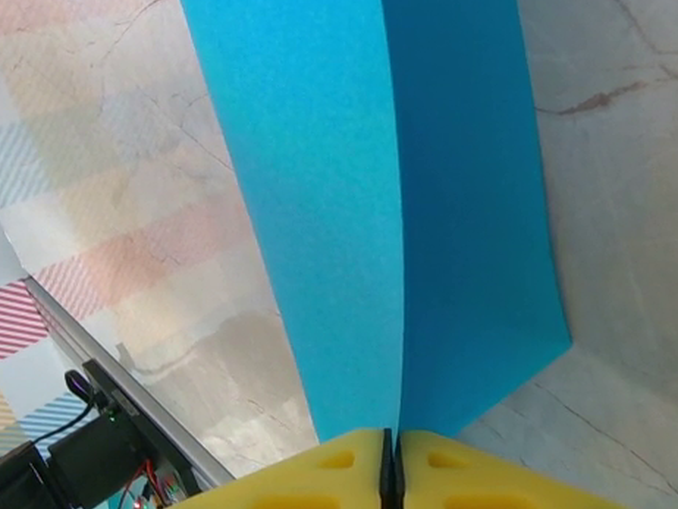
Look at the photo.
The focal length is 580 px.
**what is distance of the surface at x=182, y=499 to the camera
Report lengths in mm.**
Approximately 462 mm

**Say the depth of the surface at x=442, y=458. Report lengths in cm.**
Approximately 7.8 cm

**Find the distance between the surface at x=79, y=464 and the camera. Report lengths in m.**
Approximately 0.462 m

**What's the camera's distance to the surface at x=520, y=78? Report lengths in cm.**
Approximately 8.2 cm

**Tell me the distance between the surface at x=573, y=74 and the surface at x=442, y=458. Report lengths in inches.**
Approximately 2.2 in

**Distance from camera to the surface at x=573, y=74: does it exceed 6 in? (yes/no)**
No

